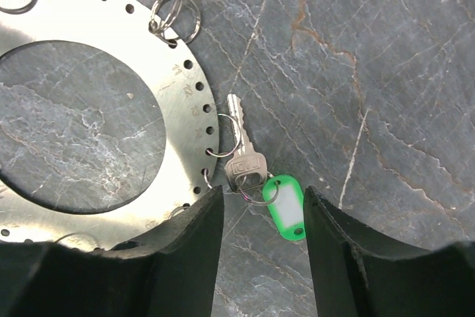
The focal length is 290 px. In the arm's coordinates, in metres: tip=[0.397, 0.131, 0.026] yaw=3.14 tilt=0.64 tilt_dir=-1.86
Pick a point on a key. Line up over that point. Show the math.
Key: at (247, 165)
Going straight down, the gripper lands at: (258, 181)
Offset right in the picture ≈ -0.006 m
Offset up in the picture ≈ 0.010 m
Picture right, in the arm's axes = (cos(yaw), sin(yaw)) = (cos(3.14), sin(3.14)) = (-1.000, 0.002)
Picture up, in the arm's axes = (-sin(yaw), cos(yaw)) = (-0.002, -1.000)
Move = offset right * picture right + offset up * picture up = -0.006 * (-1.000, 0.002) + 0.010 * (-0.002, -1.000) = (0.006, -0.010) m
Goal = tip + move = (0.397, 0.131) + (0.006, -0.010) = (0.403, 0.121) m
Length of the move = sqrt(0.006^2 + (-0.010)^2) = 0.012 m
Already lined up (within 0.02 m)? 0.012 < 0.02, so yes
